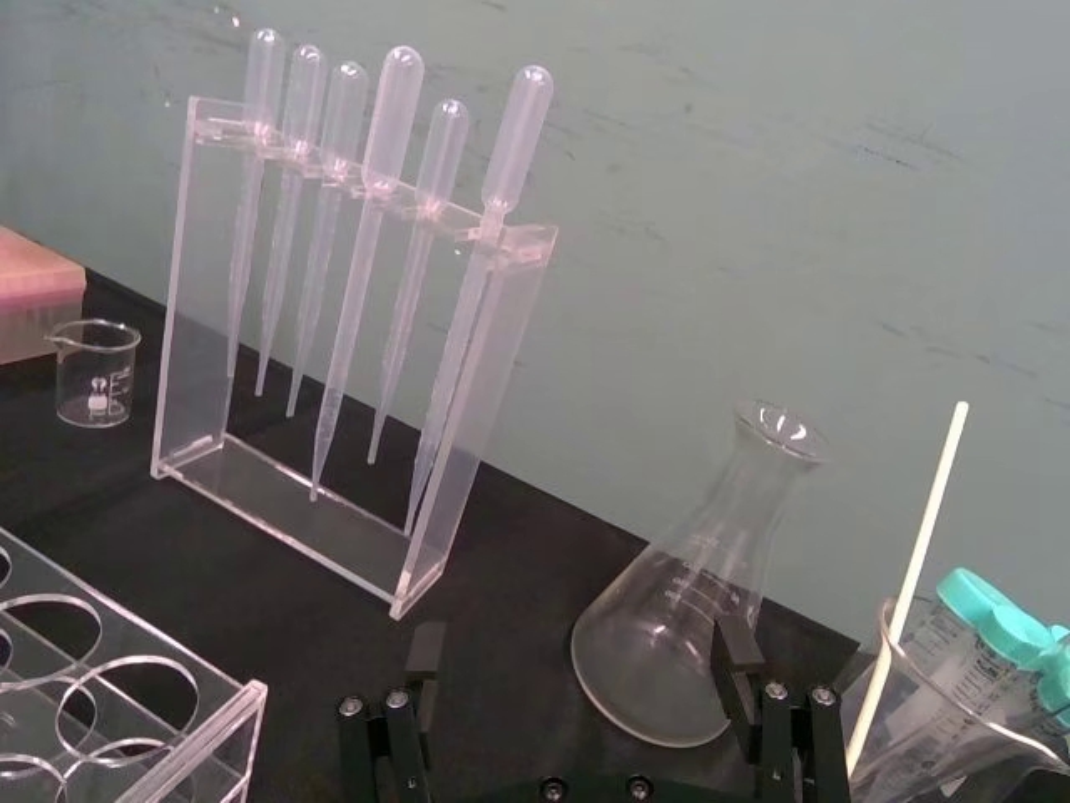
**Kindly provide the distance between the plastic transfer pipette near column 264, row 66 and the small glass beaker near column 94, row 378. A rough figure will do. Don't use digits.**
Nineteen centimetres

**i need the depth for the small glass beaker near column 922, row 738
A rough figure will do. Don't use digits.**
Twenty-six centimetres

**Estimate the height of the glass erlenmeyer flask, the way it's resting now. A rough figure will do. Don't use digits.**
Fifteen centimetres

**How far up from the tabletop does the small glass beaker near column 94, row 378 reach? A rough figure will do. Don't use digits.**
Five centimetres

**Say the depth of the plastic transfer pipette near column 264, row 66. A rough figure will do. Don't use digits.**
Twenty-six centimetres

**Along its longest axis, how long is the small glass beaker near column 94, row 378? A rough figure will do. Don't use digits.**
Six centimetres

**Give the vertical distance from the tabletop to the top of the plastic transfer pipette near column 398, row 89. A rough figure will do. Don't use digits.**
Twenty-three centimetres

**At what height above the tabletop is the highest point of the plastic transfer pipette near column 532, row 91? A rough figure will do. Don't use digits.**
Twenty-four centimetres

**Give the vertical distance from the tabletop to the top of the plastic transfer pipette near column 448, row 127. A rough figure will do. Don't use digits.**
Twenty-two centimetres

